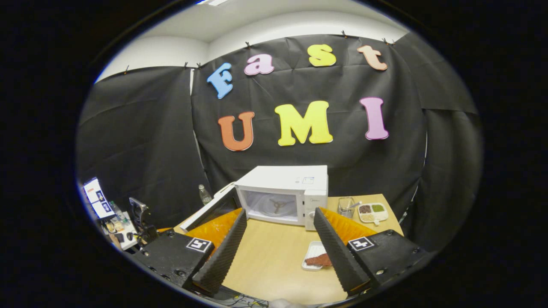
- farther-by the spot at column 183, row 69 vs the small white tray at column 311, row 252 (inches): 17.0
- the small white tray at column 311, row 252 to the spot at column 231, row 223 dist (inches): 18.2
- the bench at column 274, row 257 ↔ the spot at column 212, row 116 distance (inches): 46.1
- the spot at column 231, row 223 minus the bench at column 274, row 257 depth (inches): -11.3
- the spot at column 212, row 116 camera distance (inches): 40.8
